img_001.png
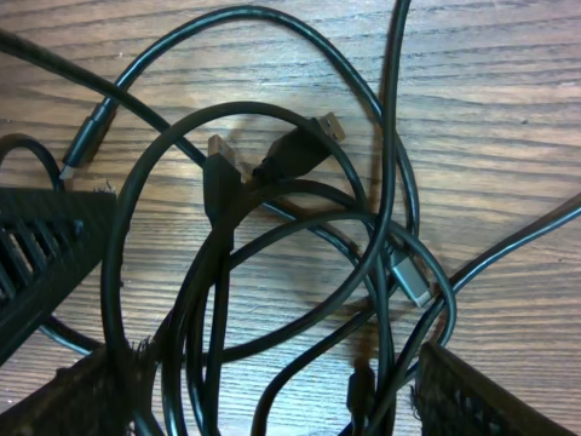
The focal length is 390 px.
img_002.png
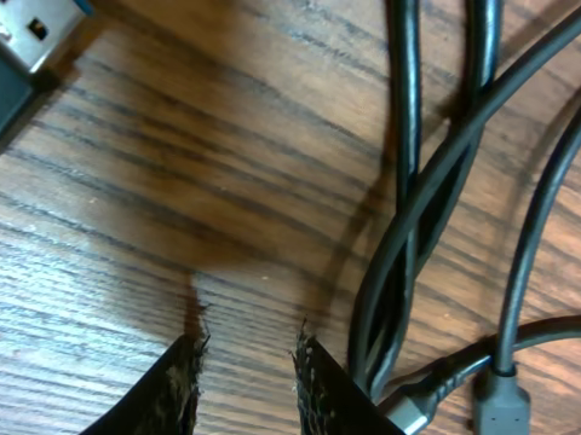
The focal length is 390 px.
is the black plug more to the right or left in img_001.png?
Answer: Left.
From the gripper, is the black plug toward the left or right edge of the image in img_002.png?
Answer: Right.
